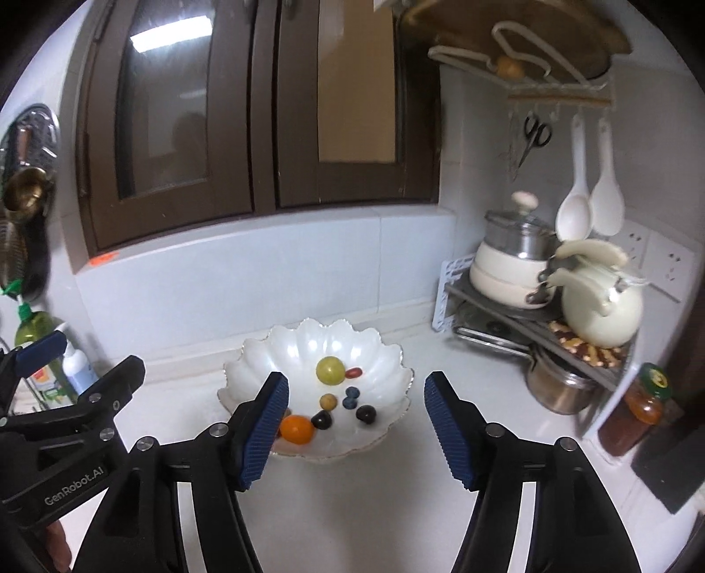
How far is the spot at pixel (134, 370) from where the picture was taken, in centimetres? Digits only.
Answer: 11.2
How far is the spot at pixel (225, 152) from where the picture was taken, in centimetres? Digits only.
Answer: 37.7
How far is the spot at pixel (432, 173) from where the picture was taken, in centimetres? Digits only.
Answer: 54.2
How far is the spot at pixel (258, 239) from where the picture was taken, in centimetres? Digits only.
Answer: 41.0
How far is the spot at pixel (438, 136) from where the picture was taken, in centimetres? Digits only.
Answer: 49.4
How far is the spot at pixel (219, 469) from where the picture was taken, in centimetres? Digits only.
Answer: 5.5
